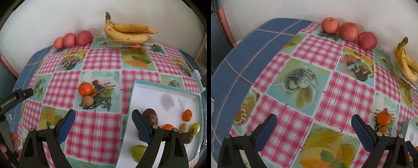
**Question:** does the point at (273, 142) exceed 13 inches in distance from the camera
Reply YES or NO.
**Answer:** NO

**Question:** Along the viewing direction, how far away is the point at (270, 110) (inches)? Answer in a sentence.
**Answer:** In camera coordinates, the point at (270, 110) has a depth of 6.6 inches.

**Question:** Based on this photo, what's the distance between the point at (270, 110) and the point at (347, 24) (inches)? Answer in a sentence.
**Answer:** The estimated distance from the point at (347, 24) to the point at (270, 110) is 14.1 inches.

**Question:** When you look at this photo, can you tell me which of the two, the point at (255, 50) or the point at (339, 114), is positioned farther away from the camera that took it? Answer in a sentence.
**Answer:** Comparing how far the point at (255, 50) and the point at (339, 114) are from the camera, the farther is the point at (255, 50).

